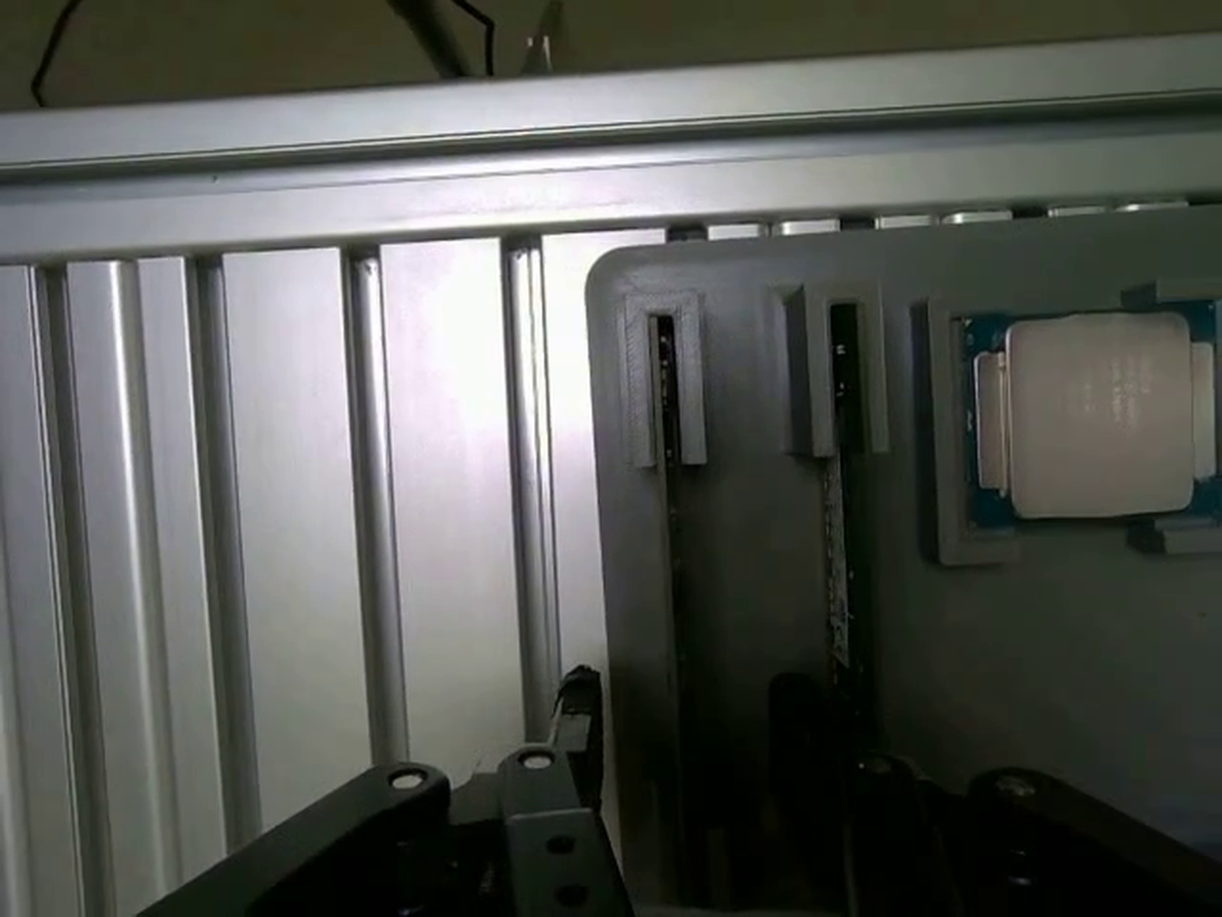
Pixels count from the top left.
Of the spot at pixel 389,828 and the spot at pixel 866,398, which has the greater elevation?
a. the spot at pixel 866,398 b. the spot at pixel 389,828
b. the spot at pixel 389,828
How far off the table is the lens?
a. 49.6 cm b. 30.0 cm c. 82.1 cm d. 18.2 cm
d. 18.2 cm
